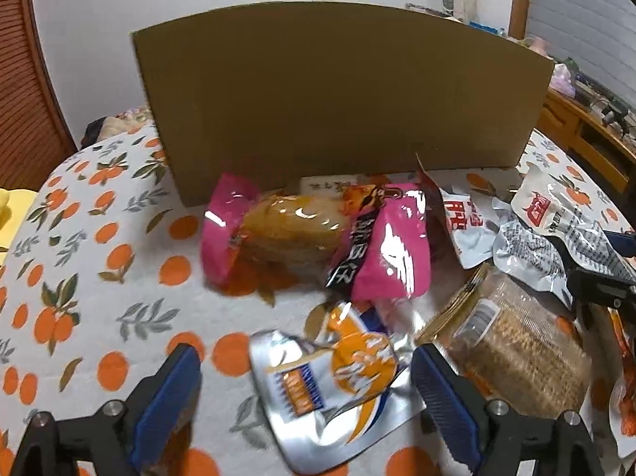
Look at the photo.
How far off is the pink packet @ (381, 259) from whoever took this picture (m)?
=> Roughly 0.124m.
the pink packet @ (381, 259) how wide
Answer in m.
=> Roughly 0.040m.
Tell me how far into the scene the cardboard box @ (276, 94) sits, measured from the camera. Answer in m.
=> Roughly 0.136m.
